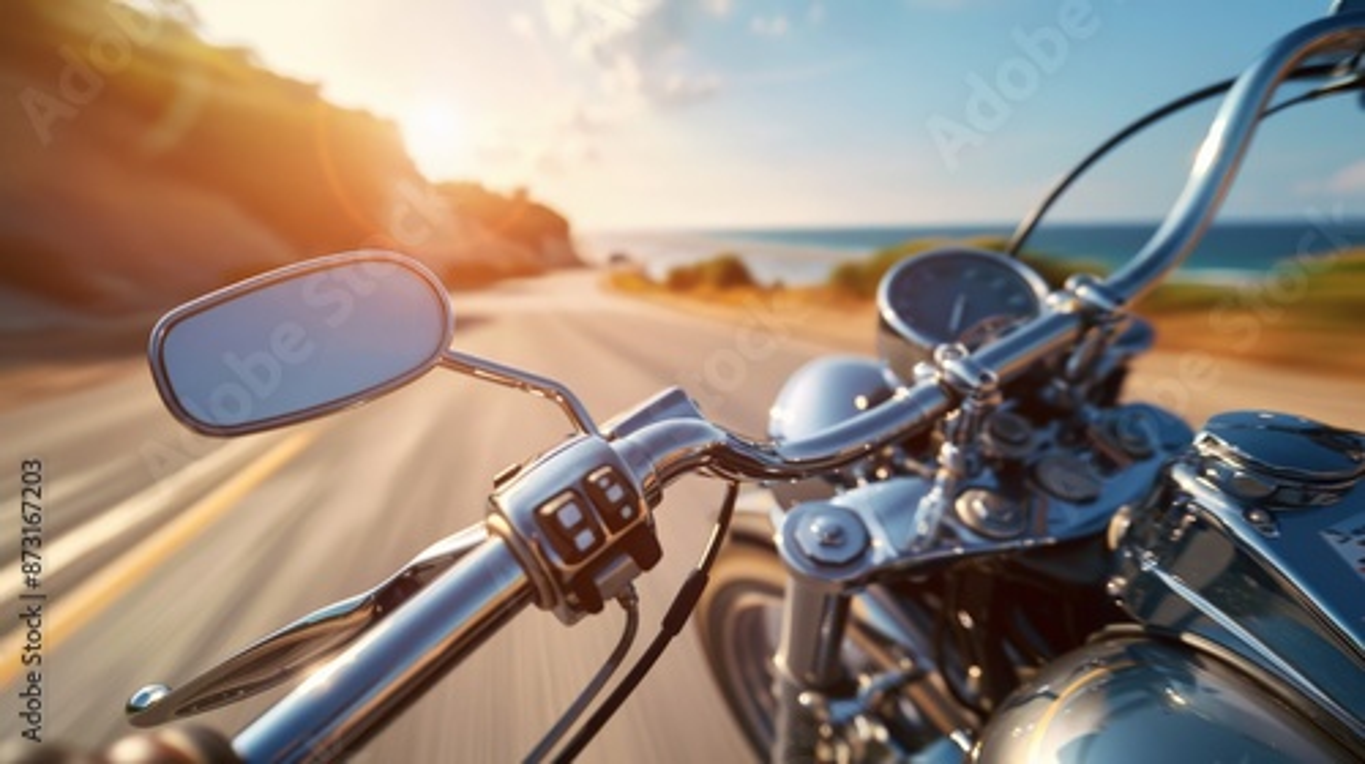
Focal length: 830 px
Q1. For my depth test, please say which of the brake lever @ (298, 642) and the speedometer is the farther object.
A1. The speedometer.

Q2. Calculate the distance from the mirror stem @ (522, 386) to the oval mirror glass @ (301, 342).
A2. 9.1cm.

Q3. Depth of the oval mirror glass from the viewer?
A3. 33.4cm.

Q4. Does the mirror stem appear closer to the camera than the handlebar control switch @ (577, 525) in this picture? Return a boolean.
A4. False

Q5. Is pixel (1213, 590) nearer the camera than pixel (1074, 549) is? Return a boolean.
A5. True

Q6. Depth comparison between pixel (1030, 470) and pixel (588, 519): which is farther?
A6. Pixel (1030, 470).

